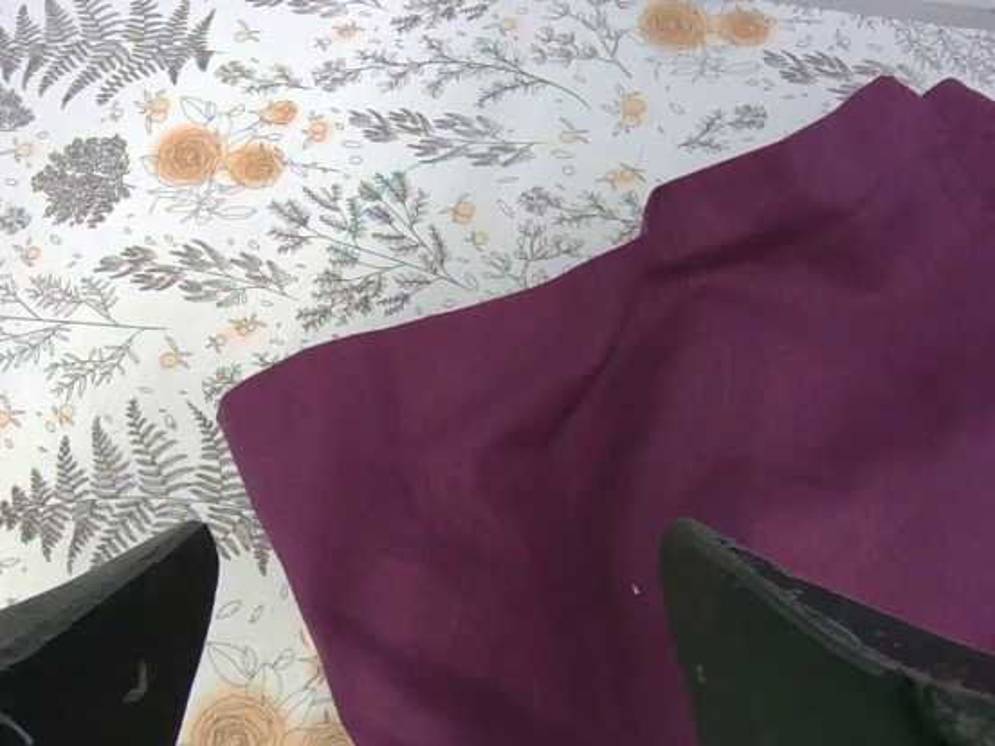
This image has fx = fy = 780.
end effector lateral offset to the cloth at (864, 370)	17 centimeters to the right
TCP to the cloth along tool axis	14 centimeters
